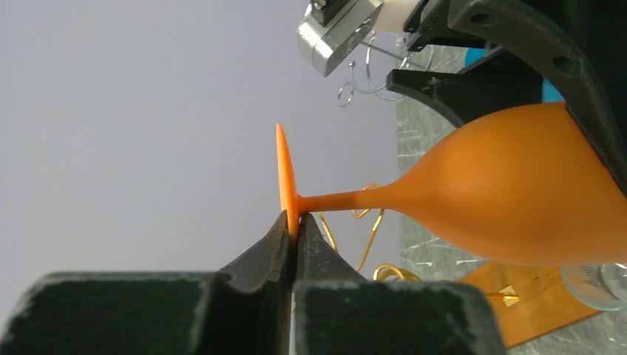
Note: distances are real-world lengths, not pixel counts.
The distance separating the spot at (x=547, y=196) and the spot at (x=424, y=140) is roughly 25.7 in.
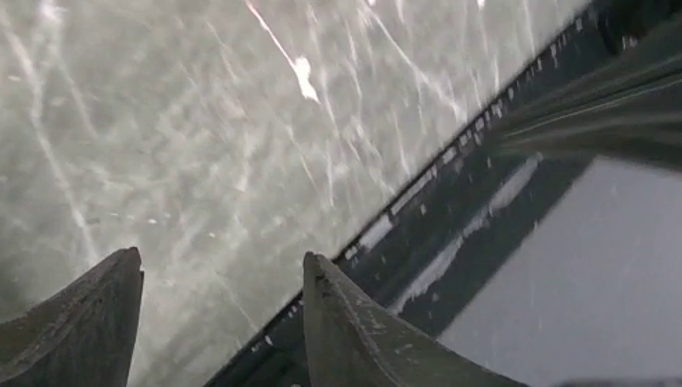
The distance separating the spot at (x=135, y=72) and the spot at (x=173, y=384) is roughly 8.6 in.
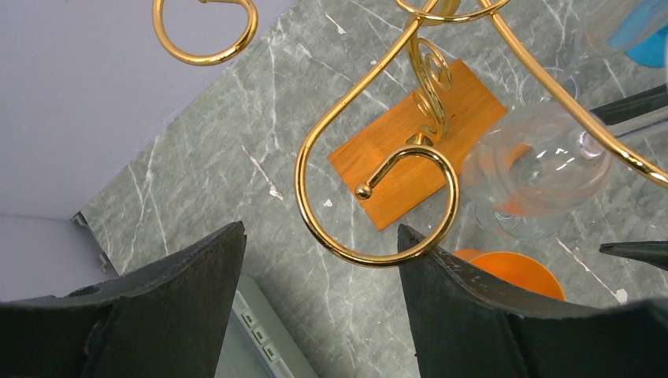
The distance separating the spot at (x=191, y=70) and the spot at (x=298, y=306) is roughly 14.6 in.
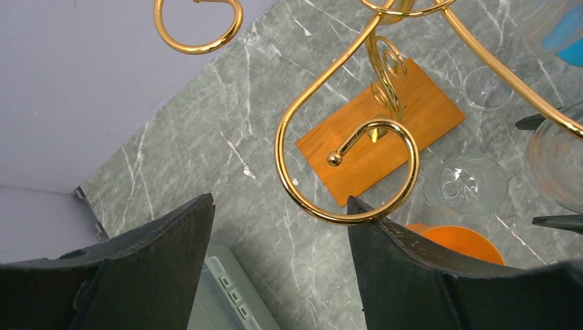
The distance separating the spot at (x=218, y=82) and the spot at (x=213, y=14) is roughly 4.2 in.
